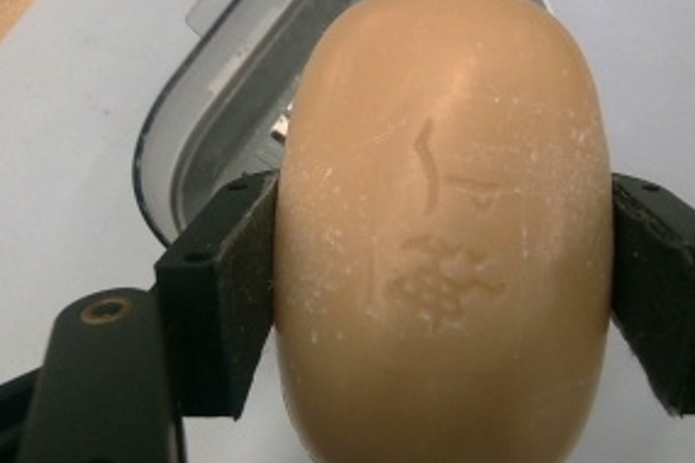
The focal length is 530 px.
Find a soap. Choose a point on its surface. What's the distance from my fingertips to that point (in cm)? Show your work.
Where the fingertips would meet: pixel (428, 199), depth ≈ 10.8 cm
Soap: pixel (445, 203), depth ≈ 7.6 cm
Forward = object depth - fingertip depth = 7.6 - 10.8 = -3.2 cm
Right of the fingertips ≈ 0.1 cm
Down from the fingertips ≈ 0.2 cm
Distance = √(forward² + right² + down²) = √((-3.2)² + 0.1² + 0.2²) = 3.2 cm
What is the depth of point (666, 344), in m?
0.08
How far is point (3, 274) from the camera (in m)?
0.20
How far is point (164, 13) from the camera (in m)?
0.21
